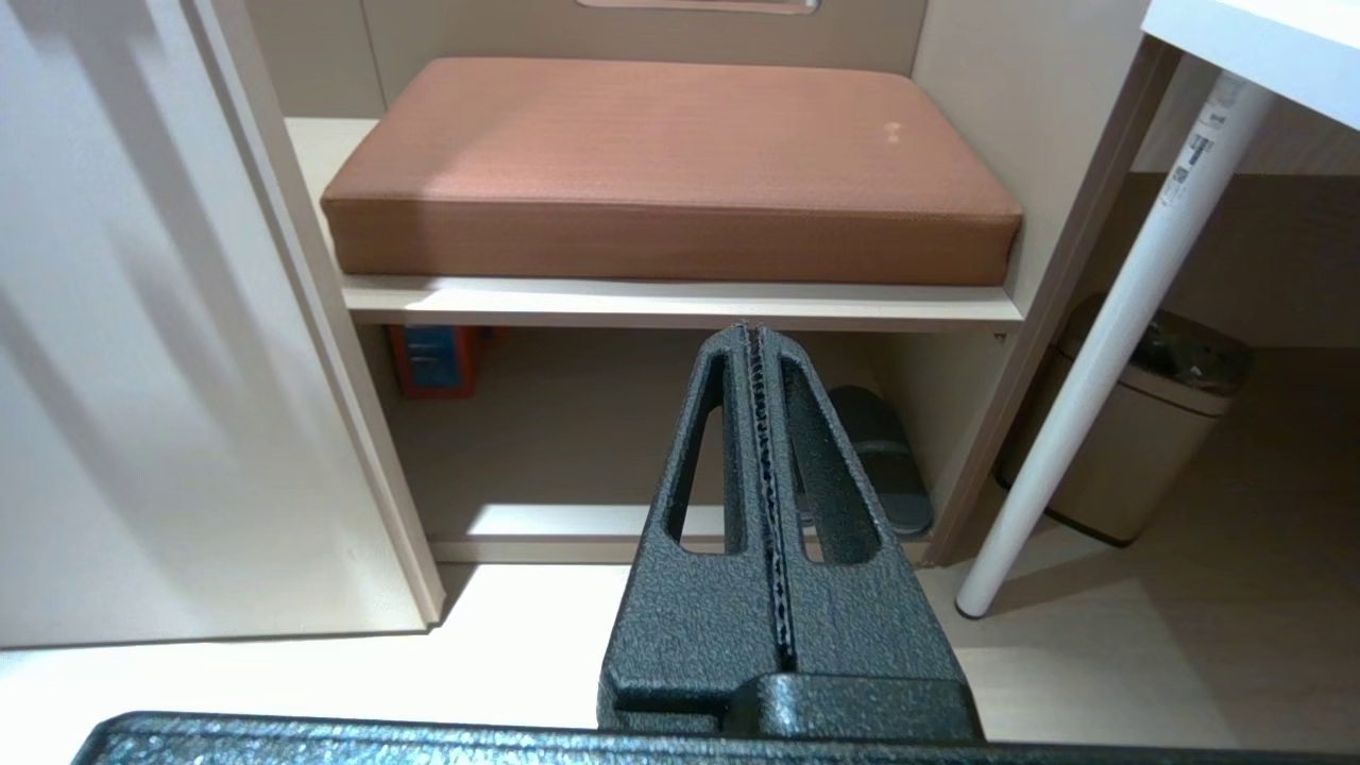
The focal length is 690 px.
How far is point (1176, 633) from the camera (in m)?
0.91
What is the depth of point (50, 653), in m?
0.83
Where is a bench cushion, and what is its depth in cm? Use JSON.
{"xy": [670, 160], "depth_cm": 72.7}
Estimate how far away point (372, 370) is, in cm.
98.0
